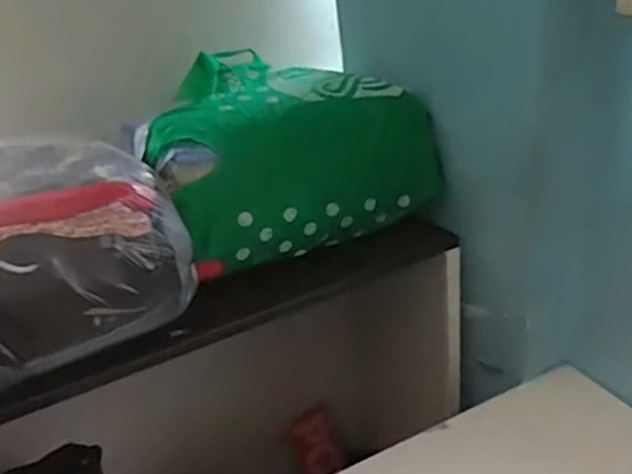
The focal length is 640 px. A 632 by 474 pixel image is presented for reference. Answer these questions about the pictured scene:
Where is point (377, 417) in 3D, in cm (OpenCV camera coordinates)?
(12.4, 36.6, 129.8)

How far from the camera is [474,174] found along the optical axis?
2.669ft

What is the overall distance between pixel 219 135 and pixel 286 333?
0.498 metres

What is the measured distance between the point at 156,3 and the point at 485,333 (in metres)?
0.653

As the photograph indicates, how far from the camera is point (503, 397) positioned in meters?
0.853

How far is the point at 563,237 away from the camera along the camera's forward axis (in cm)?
83.4

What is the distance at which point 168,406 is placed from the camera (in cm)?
97.9

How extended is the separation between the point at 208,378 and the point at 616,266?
623mm

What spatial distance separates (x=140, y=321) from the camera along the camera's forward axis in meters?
0.669

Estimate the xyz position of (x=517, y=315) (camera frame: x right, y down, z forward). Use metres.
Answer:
(0.283, 0.110, 0.896)

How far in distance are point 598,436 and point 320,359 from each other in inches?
20.91

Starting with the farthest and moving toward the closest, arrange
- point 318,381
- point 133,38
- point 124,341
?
1. point 318,381
2. point 133,38
3. point 124,341

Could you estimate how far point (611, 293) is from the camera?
0.849 m

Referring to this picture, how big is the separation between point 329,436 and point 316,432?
0.038 meters

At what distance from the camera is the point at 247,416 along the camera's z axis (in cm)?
112.5

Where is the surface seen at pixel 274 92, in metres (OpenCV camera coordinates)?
(-0.053, -0.185, 0.818)

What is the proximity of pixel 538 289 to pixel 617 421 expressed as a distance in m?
0.198

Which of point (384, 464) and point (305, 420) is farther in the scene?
point (305, 420)

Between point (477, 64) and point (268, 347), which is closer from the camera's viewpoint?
point (477, 64)

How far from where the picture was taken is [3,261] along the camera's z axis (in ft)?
1.934

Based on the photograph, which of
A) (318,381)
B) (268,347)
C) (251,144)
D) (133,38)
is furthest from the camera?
(318,381)

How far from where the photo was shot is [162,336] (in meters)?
0.708

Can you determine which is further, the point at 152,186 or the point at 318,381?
the point at 318,381
